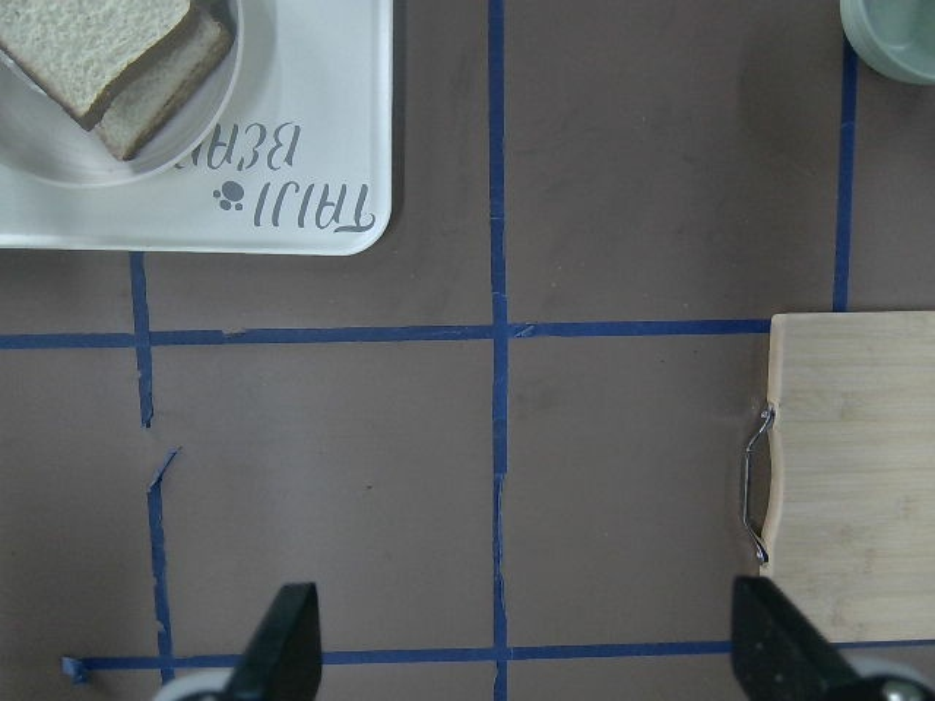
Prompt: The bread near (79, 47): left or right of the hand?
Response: left

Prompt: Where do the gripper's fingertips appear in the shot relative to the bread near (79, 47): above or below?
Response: below

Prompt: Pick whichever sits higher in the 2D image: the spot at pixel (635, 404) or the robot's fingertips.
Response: the spot at pixel (635, 404)

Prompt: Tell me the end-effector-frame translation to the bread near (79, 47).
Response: left 23.3 centimeters, up 20.8 centimeters, forward 23.9 centimeters

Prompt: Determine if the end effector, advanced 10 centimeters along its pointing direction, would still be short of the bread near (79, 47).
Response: yep

